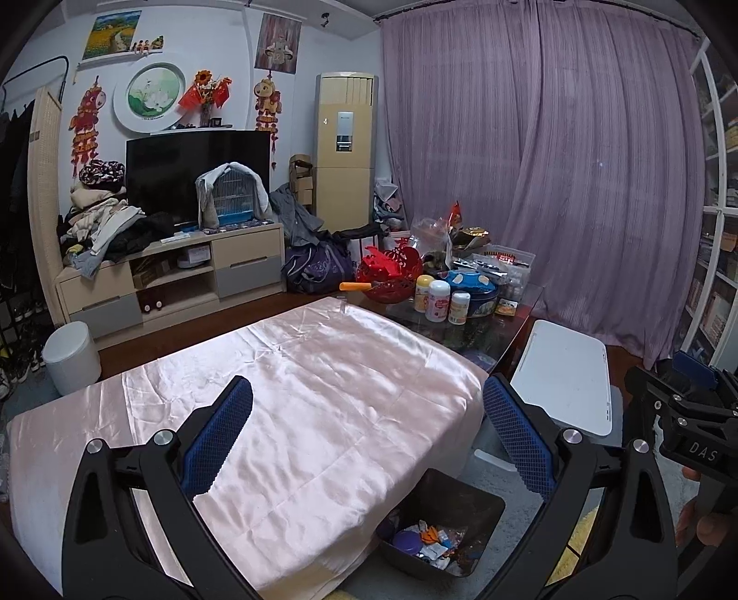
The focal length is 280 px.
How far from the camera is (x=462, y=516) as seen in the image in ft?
1.552

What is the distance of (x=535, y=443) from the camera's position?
70mm

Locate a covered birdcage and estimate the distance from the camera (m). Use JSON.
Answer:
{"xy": [233, 196], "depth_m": 1.594}

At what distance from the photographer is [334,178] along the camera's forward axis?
2.055m

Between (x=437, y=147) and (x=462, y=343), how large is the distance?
180.0 centimetres

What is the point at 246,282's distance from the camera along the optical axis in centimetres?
167.4

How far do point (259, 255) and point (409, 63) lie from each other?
200.6 cm

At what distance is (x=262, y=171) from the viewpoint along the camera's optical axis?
1897 mm

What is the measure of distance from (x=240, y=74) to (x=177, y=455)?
2507 millimetres

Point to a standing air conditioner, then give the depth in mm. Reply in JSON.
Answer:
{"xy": [346, 153], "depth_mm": 2000}

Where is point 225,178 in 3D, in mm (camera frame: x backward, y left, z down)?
(-1486, 890, -732)

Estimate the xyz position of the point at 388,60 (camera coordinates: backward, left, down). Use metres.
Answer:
(-1.895, -0.169, -2.128)

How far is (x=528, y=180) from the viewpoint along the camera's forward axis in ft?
4.953

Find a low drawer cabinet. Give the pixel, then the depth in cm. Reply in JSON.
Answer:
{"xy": [171, 277], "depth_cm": 135.7}

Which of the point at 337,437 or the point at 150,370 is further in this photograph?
the point at 150,370

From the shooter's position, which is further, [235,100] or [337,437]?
[235,100]

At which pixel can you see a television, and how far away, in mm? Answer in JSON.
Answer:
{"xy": [199, 171], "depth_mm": 1536}

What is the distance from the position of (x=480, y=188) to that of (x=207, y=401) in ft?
6.591

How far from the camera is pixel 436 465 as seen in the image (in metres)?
0.487

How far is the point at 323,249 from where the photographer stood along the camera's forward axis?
1.965 meters

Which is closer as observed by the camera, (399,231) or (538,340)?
(538,340)
